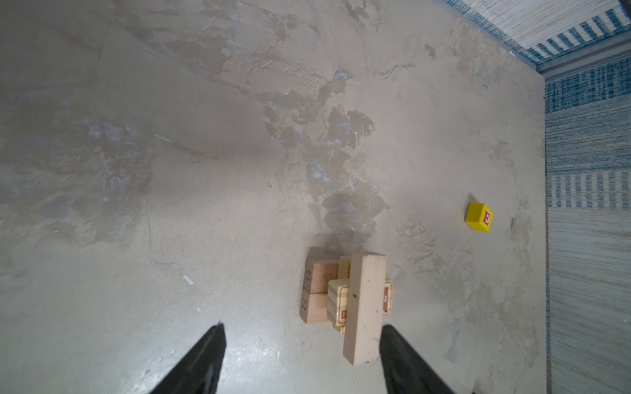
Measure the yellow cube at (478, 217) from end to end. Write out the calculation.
Real size ≈ 3.6 cm
Endpoints: (476, 230), (482, 204)
Size in the image = sqrt((482 - 476)^2 + (230 - 204)^2) = 27 px
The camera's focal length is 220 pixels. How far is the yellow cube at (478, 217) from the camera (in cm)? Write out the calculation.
Depth = focal length * real size / size in the image = 220 * 3.6 / 27 = 29.3 cm
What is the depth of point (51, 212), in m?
0.14
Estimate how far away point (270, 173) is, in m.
0.20
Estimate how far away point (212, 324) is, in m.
0.17
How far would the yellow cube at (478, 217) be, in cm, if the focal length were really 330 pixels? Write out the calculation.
Depth = focal length * real size / size in the image = 330 * 3.6 / 27 = 44.0 cm
